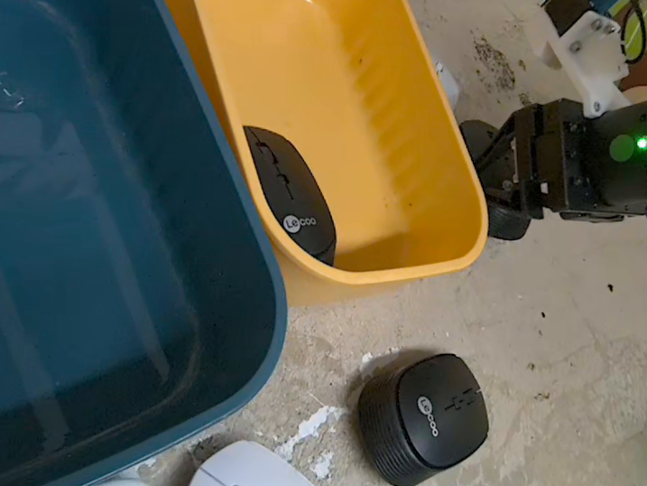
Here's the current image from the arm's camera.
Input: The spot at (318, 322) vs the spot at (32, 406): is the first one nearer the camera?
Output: Nope.
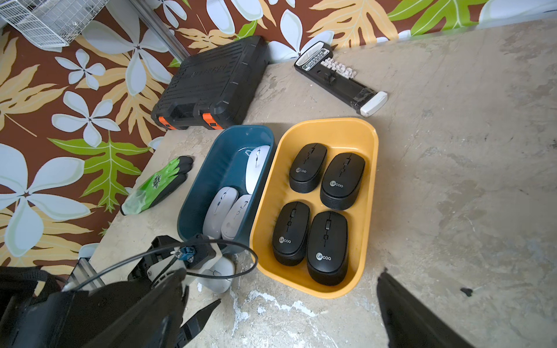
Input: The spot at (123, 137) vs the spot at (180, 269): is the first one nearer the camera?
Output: Nope.
